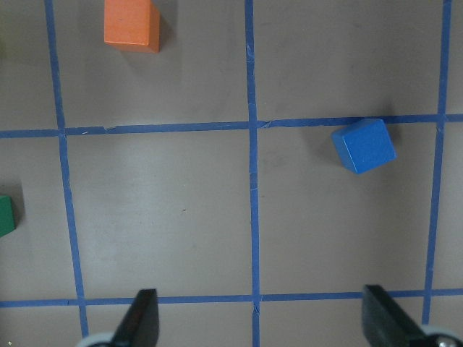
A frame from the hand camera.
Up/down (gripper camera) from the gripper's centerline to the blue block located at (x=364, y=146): Up.
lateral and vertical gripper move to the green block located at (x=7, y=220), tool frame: 306 millimeters to the left and 34 millimeters down.
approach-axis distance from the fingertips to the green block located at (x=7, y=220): 273 millimeters.
